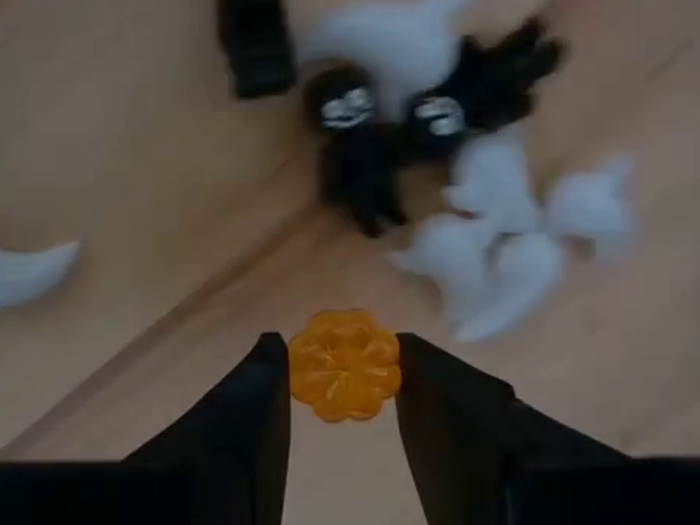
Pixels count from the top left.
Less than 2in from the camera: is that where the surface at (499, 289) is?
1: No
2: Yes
1
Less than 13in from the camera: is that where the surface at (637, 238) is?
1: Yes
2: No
1
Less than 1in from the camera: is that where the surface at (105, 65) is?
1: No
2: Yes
1
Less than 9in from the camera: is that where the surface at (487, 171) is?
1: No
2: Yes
2
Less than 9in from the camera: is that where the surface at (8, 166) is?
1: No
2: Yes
2
